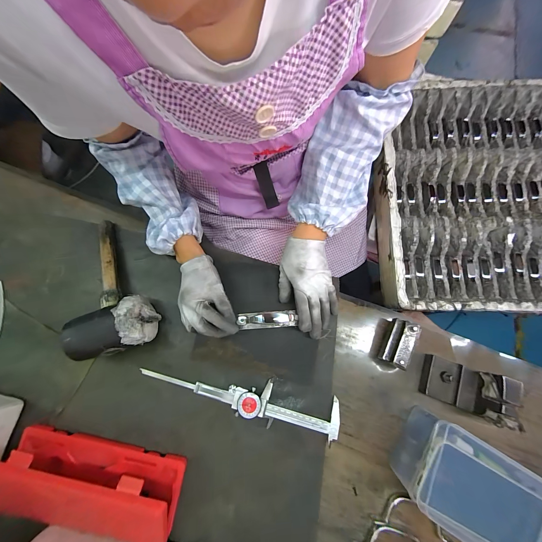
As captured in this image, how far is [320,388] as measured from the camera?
38.0 cm

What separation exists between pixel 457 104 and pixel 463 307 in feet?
1.65

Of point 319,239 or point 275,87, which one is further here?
point 319,239

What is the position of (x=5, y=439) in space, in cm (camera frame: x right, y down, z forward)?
(-40.4, 25.7, 36.0)

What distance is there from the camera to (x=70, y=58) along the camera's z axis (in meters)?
0.18

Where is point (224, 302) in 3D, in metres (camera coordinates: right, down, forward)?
(-0.073, 0.049, 0.367)

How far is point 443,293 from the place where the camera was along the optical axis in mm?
515

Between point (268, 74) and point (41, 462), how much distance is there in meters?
0.58

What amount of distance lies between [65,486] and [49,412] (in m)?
0.13

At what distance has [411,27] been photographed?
235 millimetres

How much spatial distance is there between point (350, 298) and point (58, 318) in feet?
1.72

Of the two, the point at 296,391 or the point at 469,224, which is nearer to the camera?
the point at 296,391

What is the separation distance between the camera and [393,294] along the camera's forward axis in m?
0.50

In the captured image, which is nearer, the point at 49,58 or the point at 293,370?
the point at 49,58

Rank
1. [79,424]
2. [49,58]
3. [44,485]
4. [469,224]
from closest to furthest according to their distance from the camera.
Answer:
[49,58], [44,485], [79,424], [469,224]

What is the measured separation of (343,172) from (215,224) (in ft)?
0.88

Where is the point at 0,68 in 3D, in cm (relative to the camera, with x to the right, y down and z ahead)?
(-22.4, -16.7, 19.5)

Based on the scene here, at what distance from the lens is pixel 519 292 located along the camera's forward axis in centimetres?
51.6

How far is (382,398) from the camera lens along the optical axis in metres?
0.38

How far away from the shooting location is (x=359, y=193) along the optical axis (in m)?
0.41

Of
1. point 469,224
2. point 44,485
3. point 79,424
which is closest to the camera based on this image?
point 44,485

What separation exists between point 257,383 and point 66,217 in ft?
1.58

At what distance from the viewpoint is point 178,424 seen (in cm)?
38.0
